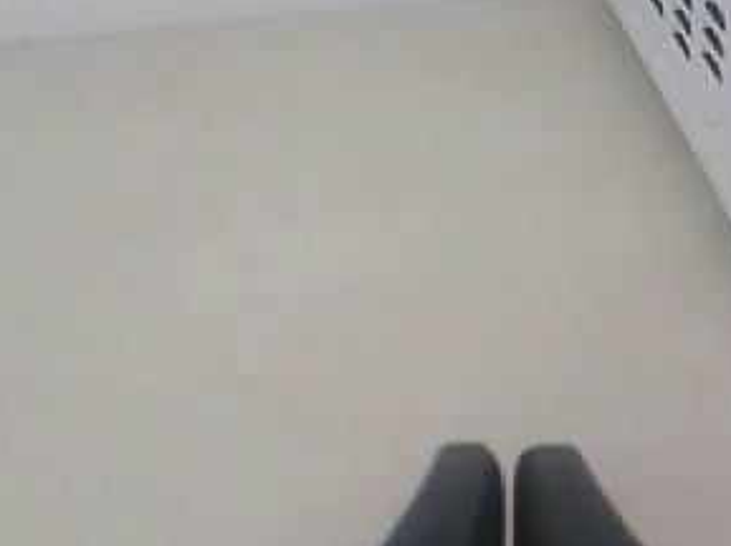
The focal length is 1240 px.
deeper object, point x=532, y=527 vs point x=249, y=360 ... point x=249, y=360
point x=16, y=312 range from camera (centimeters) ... 47.5
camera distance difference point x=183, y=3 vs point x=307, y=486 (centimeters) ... 27.1
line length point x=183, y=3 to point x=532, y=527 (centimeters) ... 59.0
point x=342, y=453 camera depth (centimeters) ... 39.1
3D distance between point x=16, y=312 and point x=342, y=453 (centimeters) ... 15.2
